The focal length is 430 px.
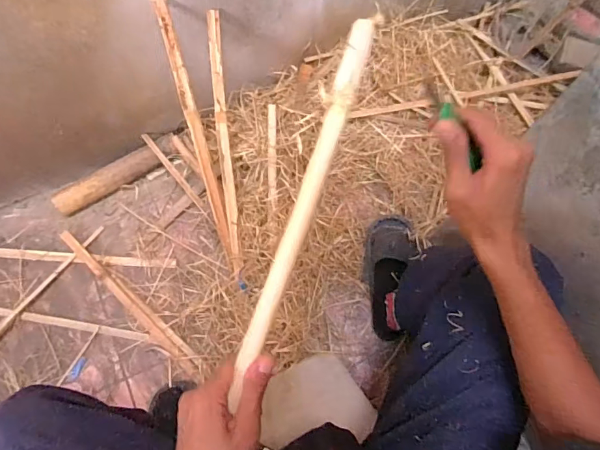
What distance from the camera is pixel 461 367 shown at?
0.539m

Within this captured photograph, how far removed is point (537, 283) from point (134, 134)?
101.1cm

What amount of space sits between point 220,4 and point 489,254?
2.553 ft

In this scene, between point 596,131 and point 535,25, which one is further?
point 535,25

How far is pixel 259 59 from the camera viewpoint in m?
1.081

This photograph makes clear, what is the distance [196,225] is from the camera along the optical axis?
1101 mm

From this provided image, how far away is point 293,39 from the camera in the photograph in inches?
42.62

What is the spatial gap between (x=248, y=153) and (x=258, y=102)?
148mm

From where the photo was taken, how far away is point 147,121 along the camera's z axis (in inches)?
43.74

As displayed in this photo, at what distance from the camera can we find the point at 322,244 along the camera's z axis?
102.8 centimetres

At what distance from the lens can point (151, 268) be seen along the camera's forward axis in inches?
42.10

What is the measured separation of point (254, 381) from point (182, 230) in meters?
0.775

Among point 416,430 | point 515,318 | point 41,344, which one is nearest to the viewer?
point 515,318

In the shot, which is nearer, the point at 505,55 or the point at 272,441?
the point at 272,441

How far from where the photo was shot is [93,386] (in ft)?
3.213

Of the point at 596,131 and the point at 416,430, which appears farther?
the point at 416,430

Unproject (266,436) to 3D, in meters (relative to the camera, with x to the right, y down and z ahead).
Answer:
(-0.061, 0.385, 0.778)

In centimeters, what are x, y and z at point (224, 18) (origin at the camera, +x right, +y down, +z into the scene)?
(-16.4, -45.0, 93.3)

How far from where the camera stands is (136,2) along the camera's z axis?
80.1 centimetres

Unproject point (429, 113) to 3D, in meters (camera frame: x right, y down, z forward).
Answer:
(0.341, -0.293, 1.127)

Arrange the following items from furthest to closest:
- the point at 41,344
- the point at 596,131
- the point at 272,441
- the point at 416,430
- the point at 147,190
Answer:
the point at 147,190
the point at 41,344
the point at 272,441
the point at 416,430
the point at 596,131

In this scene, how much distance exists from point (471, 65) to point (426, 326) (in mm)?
868

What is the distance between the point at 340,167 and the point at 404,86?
0.905ft
